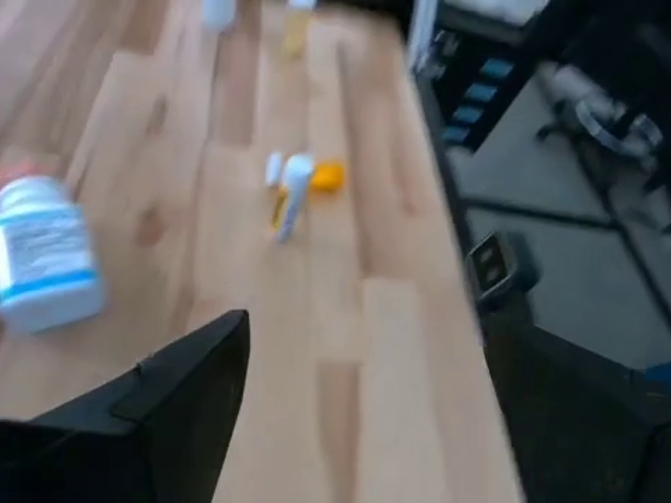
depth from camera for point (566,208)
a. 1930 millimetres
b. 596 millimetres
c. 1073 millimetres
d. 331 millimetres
a
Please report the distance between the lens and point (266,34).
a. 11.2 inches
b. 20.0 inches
b
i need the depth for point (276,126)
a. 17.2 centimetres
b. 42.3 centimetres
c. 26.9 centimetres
b
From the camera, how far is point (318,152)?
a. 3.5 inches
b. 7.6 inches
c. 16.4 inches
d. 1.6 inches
c
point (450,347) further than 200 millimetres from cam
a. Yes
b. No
a
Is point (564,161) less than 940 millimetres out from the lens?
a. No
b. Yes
a
